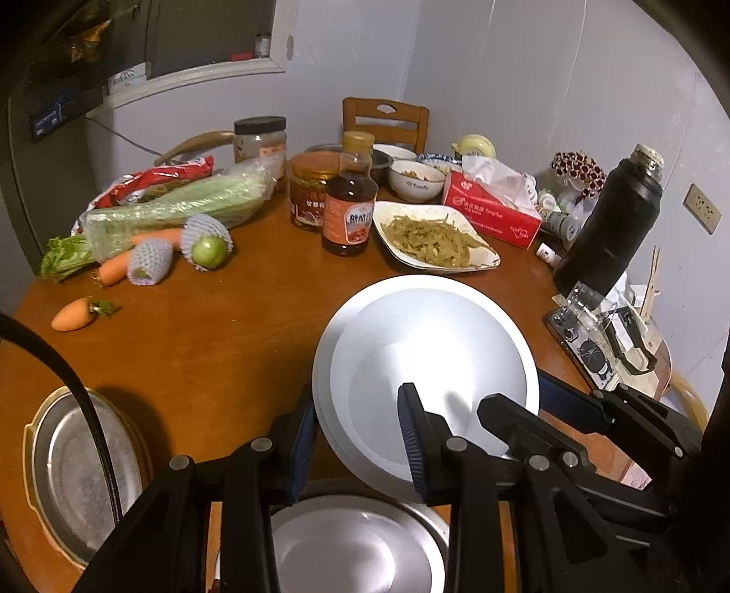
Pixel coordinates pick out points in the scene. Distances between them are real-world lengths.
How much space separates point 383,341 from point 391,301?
0.97 inches

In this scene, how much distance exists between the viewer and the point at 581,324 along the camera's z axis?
323mm

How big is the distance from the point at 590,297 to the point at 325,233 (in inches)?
15.77

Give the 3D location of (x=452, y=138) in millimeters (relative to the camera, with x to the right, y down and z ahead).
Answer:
(384, -771, 973)

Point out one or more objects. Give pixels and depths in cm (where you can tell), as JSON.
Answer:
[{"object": "steel tray", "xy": [81, 475]}, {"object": "sauce bottle", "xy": [348, 200], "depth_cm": 29.1}, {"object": "wooden table", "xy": [205, 338], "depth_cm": 24.2}, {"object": "tissue box", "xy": [493, 210], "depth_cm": 40.8}, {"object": "steel plate", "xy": [356, 542], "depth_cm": 14.4}, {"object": "black flask", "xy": [612, 224]}]

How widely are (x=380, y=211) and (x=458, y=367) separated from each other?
0.29 meters

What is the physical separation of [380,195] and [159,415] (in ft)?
1.59

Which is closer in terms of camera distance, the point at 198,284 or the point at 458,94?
the point at 198,284

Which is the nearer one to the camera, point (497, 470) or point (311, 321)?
point (497, 470)

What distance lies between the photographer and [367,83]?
1.01m

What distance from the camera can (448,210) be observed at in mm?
419

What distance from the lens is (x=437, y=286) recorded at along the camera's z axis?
0.14m

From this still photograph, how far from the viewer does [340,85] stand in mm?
976

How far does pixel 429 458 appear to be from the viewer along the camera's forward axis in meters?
0.08

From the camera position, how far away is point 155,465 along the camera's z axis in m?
0.15

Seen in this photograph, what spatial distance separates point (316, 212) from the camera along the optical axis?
0.35 meters

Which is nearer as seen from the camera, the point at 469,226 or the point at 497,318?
the point at 497,318

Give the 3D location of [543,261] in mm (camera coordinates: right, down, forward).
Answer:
(340, -108, 439)
